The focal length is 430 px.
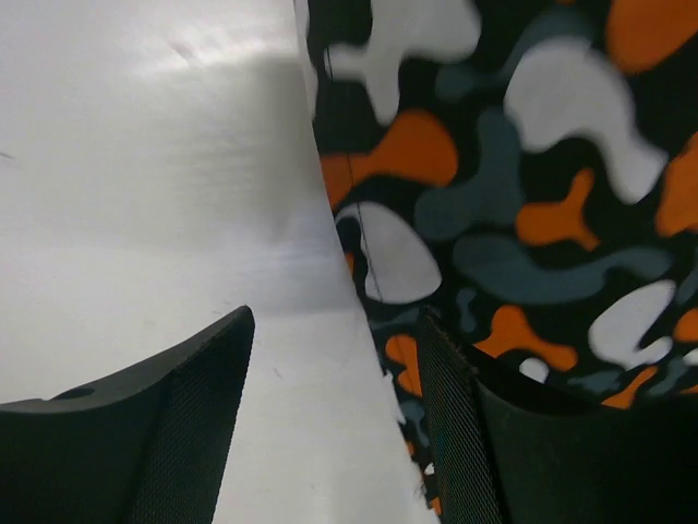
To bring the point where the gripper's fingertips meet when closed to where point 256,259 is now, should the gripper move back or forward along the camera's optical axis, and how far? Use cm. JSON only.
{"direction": "forward", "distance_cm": 2.2}

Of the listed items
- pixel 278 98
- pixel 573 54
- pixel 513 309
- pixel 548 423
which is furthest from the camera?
pixel 513 309

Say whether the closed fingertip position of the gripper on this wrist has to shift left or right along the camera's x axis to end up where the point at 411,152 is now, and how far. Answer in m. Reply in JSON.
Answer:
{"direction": "right", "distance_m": 0.026}

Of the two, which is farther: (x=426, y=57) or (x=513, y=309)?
(x=513, y=309)

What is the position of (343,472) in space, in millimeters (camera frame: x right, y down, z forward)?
(-4, 122, 252)

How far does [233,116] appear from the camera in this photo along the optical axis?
0.462ft

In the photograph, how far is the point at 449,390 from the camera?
0.09 meters

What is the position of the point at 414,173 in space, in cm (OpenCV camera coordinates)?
(2.1, -3.0, 13.8)

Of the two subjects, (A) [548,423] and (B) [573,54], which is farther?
(B) [573,54]

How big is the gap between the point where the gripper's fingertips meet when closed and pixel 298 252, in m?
0.03

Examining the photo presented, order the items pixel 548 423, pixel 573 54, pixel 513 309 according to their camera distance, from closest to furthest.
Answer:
pixel 548 423 → pixel 573 54 → pixel 513 309

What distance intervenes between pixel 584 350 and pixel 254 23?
0.560ft

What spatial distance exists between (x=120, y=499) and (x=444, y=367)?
0.07m

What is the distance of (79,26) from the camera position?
127 millimetres

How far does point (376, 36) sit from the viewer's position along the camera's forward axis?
11.8 cm

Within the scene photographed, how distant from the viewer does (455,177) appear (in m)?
0.14

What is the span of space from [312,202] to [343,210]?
14mm

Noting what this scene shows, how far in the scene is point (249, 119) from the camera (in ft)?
0.46

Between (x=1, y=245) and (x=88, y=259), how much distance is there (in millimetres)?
34

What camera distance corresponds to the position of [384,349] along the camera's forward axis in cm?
18.6

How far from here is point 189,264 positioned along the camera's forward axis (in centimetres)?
17.3

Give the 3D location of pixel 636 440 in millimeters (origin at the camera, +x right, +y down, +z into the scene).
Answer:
(26, 16, 38)

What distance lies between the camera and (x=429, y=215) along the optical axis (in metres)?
0.15

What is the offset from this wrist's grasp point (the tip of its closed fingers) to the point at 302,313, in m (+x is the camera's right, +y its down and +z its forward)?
(-0.014, 0.004, 0.037)

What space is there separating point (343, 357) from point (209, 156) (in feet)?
0.35

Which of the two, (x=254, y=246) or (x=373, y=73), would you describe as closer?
(x=373, y=73)

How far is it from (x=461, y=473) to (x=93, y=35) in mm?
155
